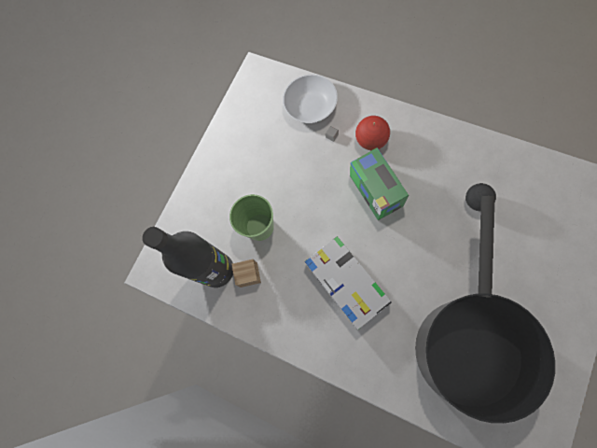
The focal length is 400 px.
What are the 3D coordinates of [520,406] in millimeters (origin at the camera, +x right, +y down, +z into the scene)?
(364, 300, 653)

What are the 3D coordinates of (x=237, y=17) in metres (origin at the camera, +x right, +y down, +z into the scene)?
(-0.333, -1.125, 2.166)

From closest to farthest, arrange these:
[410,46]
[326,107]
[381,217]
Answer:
[381,217]
[326,107]
[410,46]

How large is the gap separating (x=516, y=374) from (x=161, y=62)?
7.026 ft

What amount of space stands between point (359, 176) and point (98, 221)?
1576mm

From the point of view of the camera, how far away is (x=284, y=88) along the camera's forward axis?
37.34 inches

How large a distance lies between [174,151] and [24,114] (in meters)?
0.900

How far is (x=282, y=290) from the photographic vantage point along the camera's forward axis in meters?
0.821

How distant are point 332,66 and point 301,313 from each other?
1571 millimetres

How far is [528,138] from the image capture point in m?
1.814

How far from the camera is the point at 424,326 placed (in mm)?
723

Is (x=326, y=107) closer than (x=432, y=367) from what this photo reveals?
No

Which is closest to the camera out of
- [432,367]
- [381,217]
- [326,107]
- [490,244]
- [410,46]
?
[490,244]

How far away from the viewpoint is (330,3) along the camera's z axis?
2.127 meters

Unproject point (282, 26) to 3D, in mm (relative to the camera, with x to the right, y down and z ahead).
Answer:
(-87, -1051, 2119)

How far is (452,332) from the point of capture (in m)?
0.762

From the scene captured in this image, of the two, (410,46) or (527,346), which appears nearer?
(527,346)

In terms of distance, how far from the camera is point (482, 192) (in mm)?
775

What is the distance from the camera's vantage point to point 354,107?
915 millimetres

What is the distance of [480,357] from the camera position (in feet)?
2.444

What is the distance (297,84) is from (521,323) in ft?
2.210

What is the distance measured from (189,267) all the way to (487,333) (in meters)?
0.563
